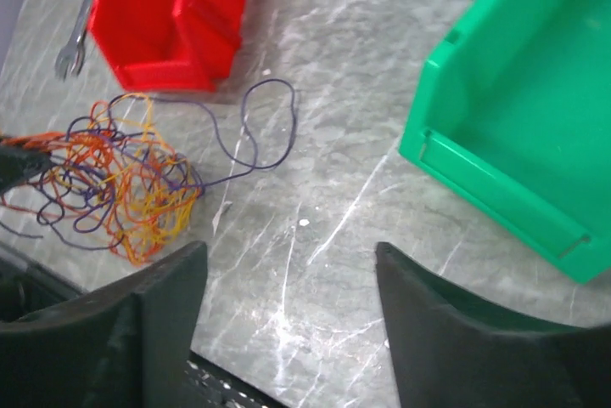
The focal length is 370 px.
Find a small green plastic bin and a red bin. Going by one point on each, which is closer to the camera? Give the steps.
Small green plastic bin: pixel (530, 132), depth ≈ 22.6 cm
Red bin: pixel (168, 42), depth ≈ 39.7 cm
Compare the depths: 22.6 < 39.7
Closer: small green plastic bin
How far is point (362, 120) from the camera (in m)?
0.281
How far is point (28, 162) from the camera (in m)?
0.244
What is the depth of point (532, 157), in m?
0.224
